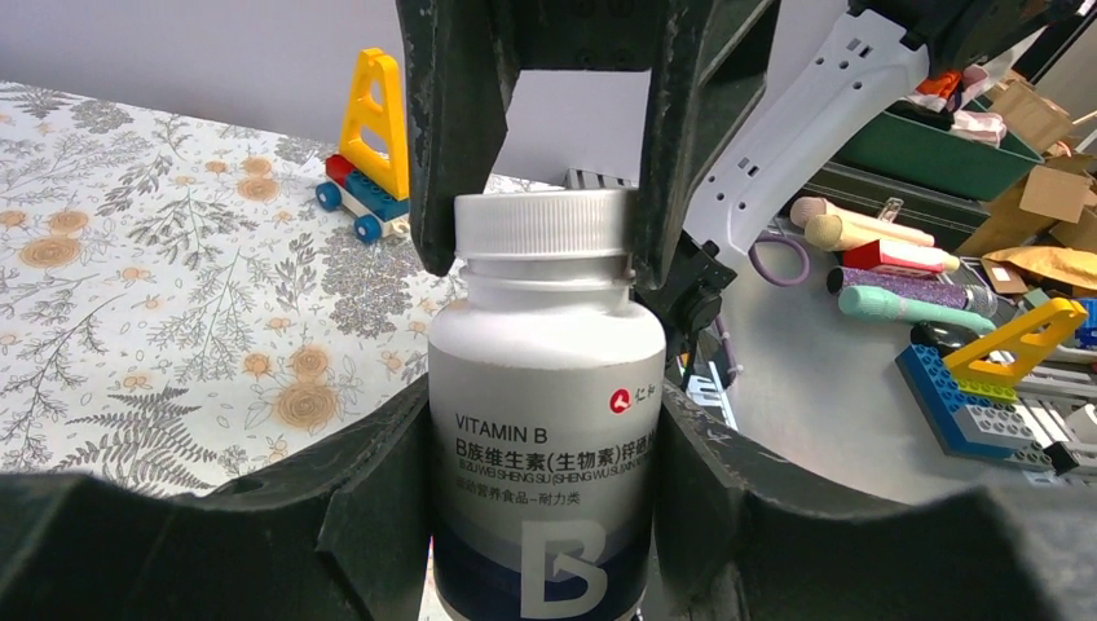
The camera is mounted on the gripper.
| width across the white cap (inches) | 0.5 |
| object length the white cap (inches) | 1.3 |
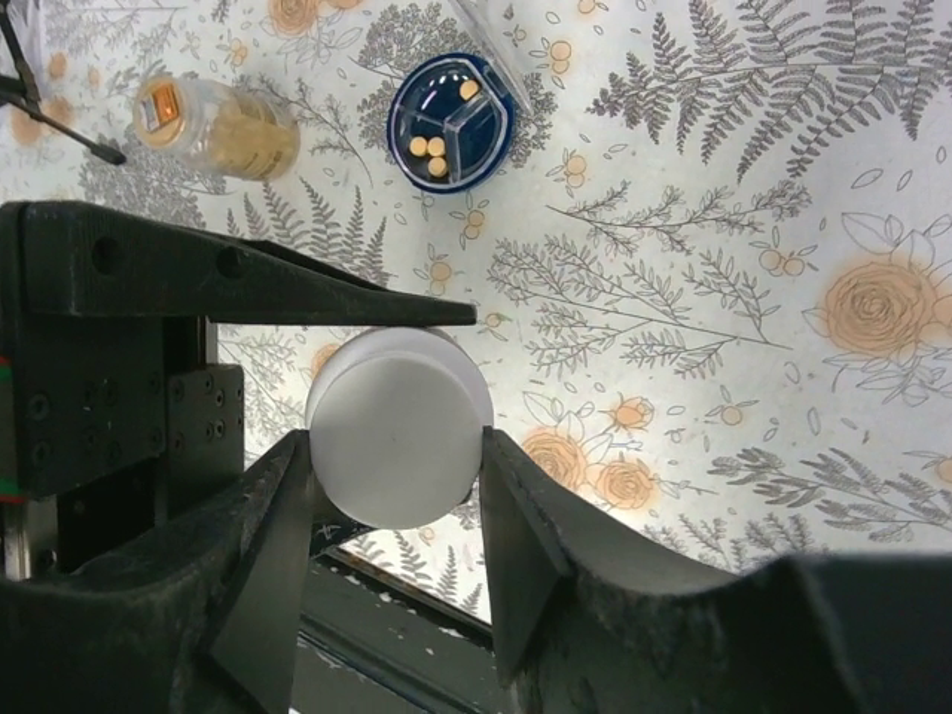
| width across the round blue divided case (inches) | 2.8 |
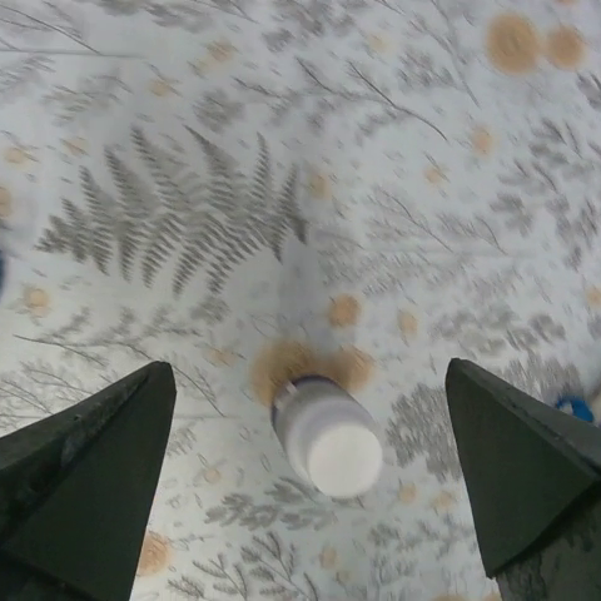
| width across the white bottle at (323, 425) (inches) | 1.9 |
